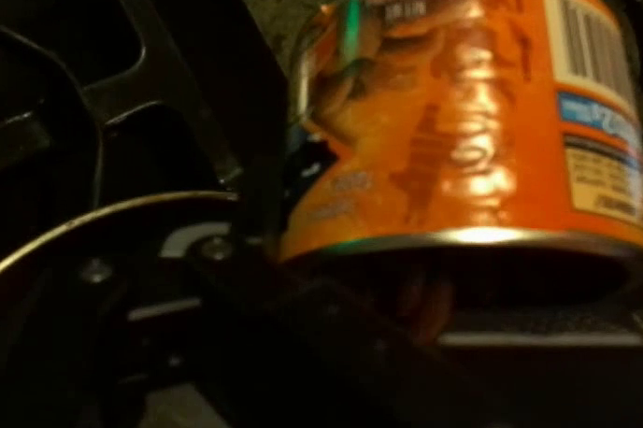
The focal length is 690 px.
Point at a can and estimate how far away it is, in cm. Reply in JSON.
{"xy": [464, 134], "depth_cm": 12.5}
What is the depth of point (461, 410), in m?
0.07
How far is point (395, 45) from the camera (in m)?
0.14
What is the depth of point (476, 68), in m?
0.13
